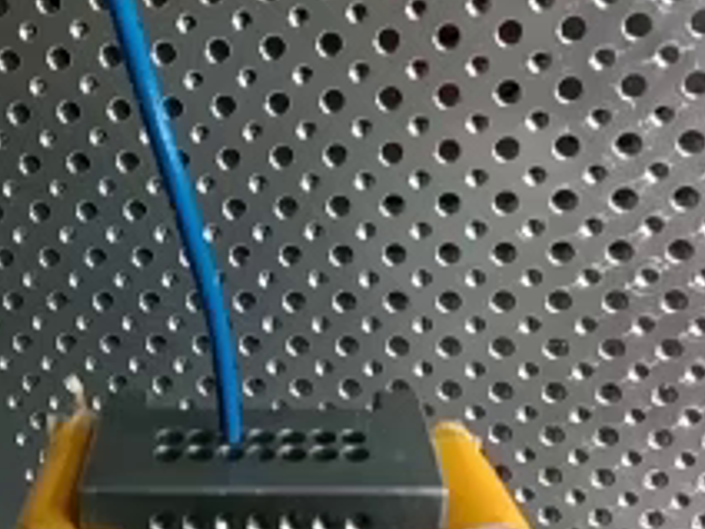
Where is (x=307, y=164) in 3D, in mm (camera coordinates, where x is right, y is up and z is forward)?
(-17, 37, 373)

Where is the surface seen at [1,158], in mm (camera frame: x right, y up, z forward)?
(-137, 42, 382)

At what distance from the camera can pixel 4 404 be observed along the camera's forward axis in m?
0.433

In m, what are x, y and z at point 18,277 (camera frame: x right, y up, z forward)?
(-0.138, -0.005, 0.404)

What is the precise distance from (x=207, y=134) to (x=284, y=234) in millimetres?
48

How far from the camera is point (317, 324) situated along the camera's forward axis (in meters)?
0.405

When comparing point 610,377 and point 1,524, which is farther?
point 1,524

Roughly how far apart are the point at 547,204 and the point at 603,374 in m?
0.075

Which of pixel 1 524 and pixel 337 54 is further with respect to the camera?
pixel 1 524

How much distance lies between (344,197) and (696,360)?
0.146 metres

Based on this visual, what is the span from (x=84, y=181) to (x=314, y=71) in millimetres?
100

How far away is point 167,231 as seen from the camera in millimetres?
394

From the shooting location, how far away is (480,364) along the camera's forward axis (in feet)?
1.332

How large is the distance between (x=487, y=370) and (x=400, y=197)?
79 millimetres

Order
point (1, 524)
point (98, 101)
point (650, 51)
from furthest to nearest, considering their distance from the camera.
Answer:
point (1, 524), point (98, 101), point (650, 51)

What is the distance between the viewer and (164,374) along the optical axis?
41.8cm

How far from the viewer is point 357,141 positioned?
1.206 feet

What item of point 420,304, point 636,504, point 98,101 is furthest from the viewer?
point 636,504

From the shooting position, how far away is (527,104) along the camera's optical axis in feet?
1.171

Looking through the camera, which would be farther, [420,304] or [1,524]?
[1,524]

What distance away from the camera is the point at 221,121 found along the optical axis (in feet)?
1.210

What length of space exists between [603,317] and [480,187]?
7.0cm

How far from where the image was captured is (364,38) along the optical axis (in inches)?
13.85
